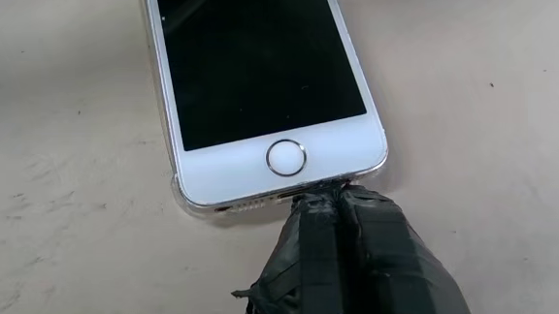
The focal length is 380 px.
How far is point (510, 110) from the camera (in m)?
0.124
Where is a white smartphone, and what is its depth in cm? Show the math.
Position in the image: (269, 113)
Endpoints: (155, 78), (349, 38)
Span in the image = √((349 − 155)² + (78 − 38)²) = 198 px
Real span ≈ 5.9 cm
Depth = focal length × real span ÷ span in the image = 380 × 5.9 ÷ 198 = 11.3 cm
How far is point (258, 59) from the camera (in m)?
0.110
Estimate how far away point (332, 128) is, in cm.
10.7
